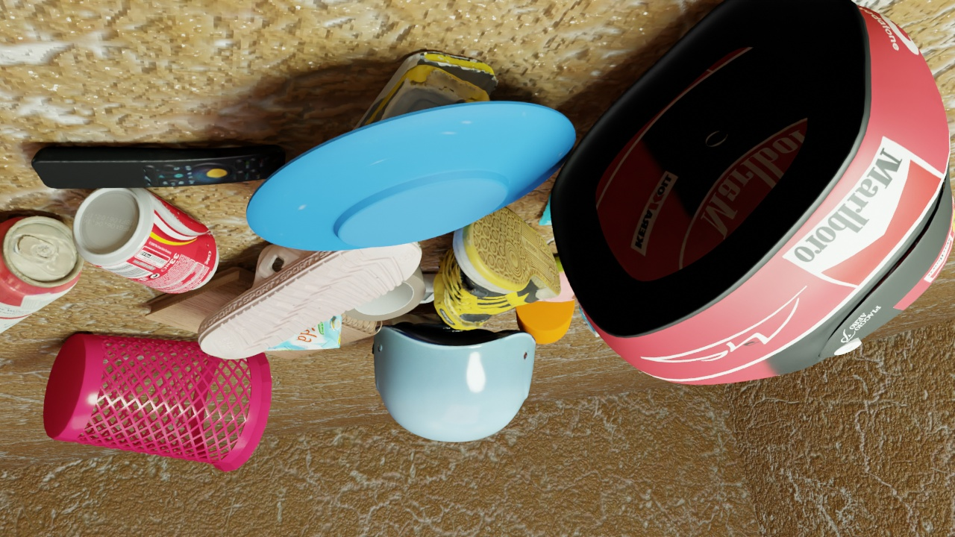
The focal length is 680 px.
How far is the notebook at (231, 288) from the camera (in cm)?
79.6
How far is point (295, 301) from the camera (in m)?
0.630
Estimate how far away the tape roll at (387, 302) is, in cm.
74.3
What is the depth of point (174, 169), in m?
0.447
